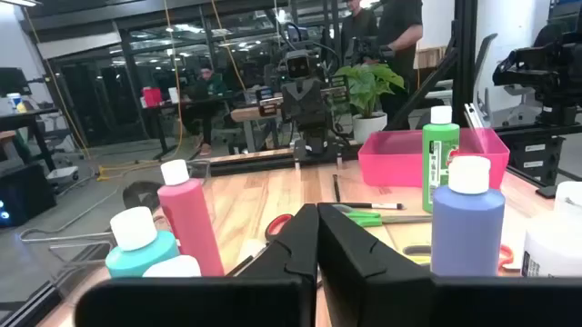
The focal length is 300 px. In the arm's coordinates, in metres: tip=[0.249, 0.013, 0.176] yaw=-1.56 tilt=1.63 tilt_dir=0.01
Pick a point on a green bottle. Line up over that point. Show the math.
Green bottle: pixel (441, 131)
Spot straight below the gripper: below the image
Gap right in the image ≈ 0.195 m
Gap up in the image ≈ 0.322 m
Image right, in the arm's axes = (cos(yaw), sin(yaw)) = (cos(-1.56), sin(-1.56)) = (0.011, -1.000)
Image up, in the arm's axes = (-sin(yaw), cos(yaw)) = (1.000, 0.011)
Move = gap right × image right + gap up × image up = 0.195 × (0.011, -1.000) + 0.322 × (1.000, 0.011) = (0.324, -0.191) m
New position = tip + move = (0.249, 0.013) + (0.324, -0.191) = (0.573, -0.178) m
Distance to move = √(0.324² + (-0.191)²) = 0.376 m
Lined up already (within 0.02 m)? 0.376 ≥ 0.02, so no
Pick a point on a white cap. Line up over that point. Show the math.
White cap: pixel (134, 230)
Spot straight below the gripper: below the image
Gap right in the image ≈ -0.133 m
Gap up in the image ≈ 0.089 m
Image right, in the arm's axes = (cos(yaw), sin(yaw)) = (cos(-1.56), sin(-1.56)) = (0.011, -1.000)
Image up, in the arm's axes = (-sin(yaw), cos(yaw)) = (1.000, 0.011)
Move = gap right × image right + gap up × image up = -0.133 × (0.011, -1.000) + 0.089 × (1.000, 0.011) = (0.088, 0.134) m
New position = tip + move = (0.249, 0.013) + (0.088, 0.134) = (0.337, 0.147) m
Distance to move = √(0.088² + 0.134²) = 0.160 m
Lined up already (within 0.02 m)? 0.160 ≥ 0.02, so no
